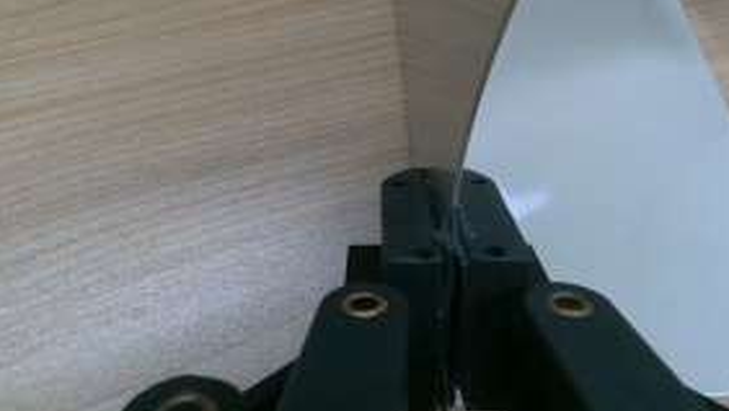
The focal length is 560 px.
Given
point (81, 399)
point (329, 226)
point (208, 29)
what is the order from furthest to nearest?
1. point (208, 29)
2. point (329, 226)
3. point (81, 399)

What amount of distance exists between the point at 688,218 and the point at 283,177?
0.301ft

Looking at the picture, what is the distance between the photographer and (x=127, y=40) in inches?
5.20

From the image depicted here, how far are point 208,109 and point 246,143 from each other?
13mm

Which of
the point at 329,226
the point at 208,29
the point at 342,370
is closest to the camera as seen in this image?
the point at 342,370

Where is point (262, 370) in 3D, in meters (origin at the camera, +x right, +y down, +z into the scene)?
(-0.018, 0.029, 0.099)

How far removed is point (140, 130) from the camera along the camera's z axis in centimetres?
12.0

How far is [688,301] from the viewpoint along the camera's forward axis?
0.379ft

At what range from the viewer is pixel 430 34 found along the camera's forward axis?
0.10m

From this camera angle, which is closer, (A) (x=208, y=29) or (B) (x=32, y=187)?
(B) (x=32, y=187)

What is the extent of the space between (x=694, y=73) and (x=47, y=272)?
16.2cm

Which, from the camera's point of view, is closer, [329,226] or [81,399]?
[81,399]

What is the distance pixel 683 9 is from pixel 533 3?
0.159 feet

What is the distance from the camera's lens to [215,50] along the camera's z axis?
13.4 centimetres

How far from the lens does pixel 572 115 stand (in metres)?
0.14

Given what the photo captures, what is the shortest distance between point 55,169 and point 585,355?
0.340 ft

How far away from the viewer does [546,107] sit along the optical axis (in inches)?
5.39

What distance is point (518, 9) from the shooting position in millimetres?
154

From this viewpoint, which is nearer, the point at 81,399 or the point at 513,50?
the point at 81,399

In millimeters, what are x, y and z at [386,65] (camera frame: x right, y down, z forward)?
(5, -35, 138)

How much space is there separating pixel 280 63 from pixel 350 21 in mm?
23

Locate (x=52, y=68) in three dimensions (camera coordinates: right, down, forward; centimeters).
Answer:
(-7.0, -3.1, 12.6)

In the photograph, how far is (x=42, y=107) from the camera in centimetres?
12.0
